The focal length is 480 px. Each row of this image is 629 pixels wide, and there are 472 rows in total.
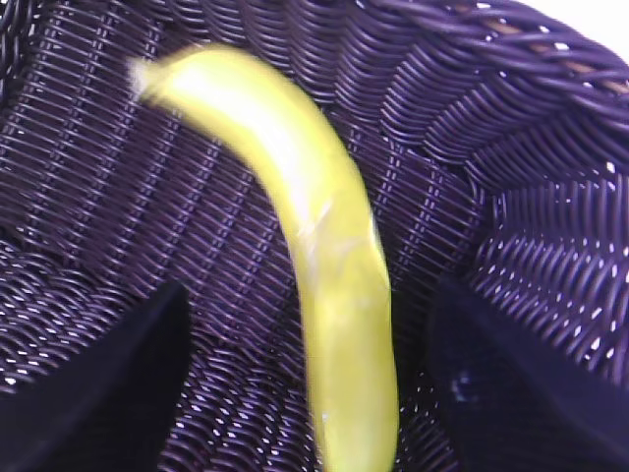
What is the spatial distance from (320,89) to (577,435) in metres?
0.157

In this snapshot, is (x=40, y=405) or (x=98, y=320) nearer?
(x=40, y=405)

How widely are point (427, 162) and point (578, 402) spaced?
148 mm

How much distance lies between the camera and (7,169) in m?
0.240

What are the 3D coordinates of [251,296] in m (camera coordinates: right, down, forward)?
(-0.031, 0.038, 0.231)

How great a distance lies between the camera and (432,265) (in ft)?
0.709

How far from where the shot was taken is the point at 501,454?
0.283ft

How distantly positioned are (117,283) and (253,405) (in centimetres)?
9.1

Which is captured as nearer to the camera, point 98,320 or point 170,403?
point 170,403

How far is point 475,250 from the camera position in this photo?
0.701 feet

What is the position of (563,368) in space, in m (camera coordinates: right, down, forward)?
(0.040, 0.024, 0.079)

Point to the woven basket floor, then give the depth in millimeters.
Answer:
[127,198], 235 millimeters

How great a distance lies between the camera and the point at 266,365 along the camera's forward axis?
23.4 cm

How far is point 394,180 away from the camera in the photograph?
0.212 metres

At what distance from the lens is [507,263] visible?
18.9 centimetres

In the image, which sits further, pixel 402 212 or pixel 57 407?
pixel 402 212

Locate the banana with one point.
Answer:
(314, 275)

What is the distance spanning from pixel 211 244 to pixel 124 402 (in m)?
0.147

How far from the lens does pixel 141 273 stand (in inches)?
9.39
